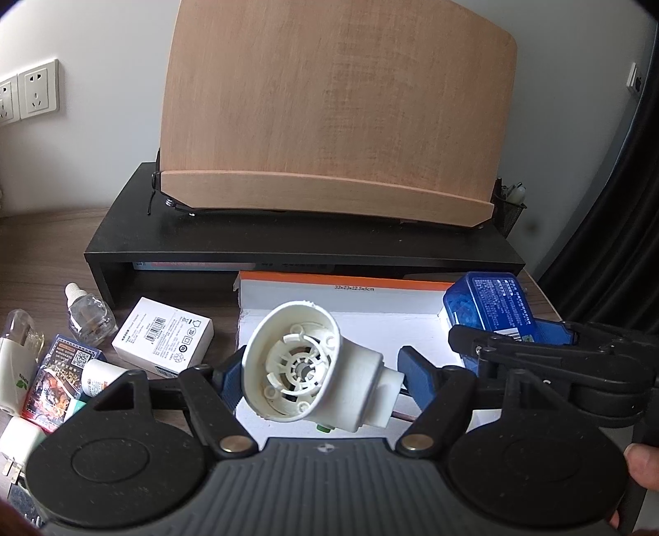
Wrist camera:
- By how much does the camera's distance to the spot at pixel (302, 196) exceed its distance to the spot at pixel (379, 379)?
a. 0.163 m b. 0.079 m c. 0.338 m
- a
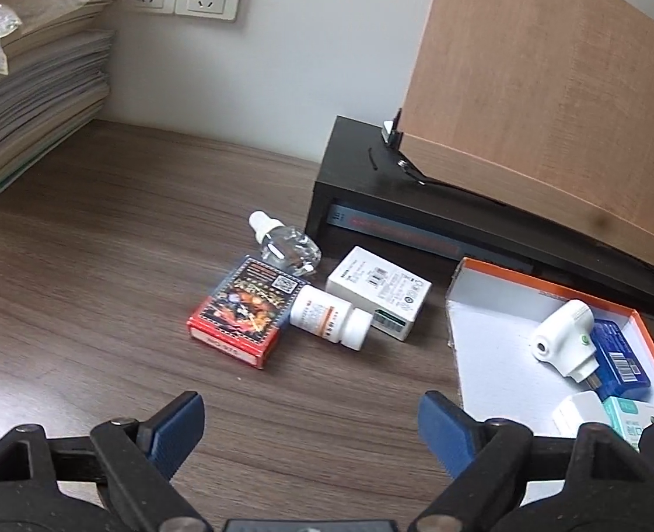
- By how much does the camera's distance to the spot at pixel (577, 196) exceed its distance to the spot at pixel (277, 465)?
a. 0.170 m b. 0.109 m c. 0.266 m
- a
